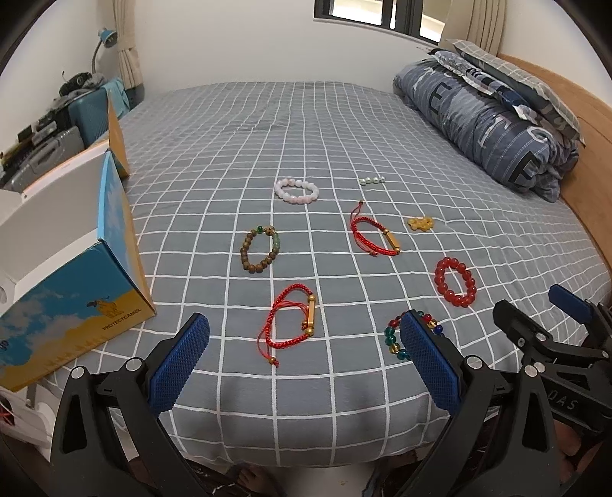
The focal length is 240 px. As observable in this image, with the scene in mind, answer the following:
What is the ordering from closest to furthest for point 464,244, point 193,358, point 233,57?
1. point 193,358
2. point 464,244
3. point 233,57

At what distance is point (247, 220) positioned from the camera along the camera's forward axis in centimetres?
31.8

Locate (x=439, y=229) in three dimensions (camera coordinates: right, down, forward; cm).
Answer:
(22.1, -3.6, 33.9)

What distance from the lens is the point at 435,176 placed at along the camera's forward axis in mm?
476

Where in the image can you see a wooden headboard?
(589, 161)

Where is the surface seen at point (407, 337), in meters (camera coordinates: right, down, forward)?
(0.049, 0.040, 0.099)

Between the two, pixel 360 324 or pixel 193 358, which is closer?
pixel 193 358

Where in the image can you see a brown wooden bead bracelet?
(260, 249)

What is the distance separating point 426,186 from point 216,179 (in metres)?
0.42

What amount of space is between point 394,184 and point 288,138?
0.32 m

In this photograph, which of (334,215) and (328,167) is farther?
(328,167)

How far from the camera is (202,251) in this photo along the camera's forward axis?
0.905ft

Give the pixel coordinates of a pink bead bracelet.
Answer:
(296,190)

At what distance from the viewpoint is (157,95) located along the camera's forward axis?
2.917ft

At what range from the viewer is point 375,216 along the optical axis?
0.34 meters

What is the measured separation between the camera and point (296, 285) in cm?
24.7

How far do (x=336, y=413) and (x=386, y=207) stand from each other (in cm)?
30.9

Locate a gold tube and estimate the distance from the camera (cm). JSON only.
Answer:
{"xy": [311, 311], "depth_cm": 22.2}

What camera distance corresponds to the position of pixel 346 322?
22.3 cm

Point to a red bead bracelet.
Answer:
(454,282)

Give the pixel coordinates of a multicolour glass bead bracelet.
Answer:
(397, 337)

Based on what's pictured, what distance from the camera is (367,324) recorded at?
222 millimetres

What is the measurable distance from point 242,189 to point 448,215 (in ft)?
1.21
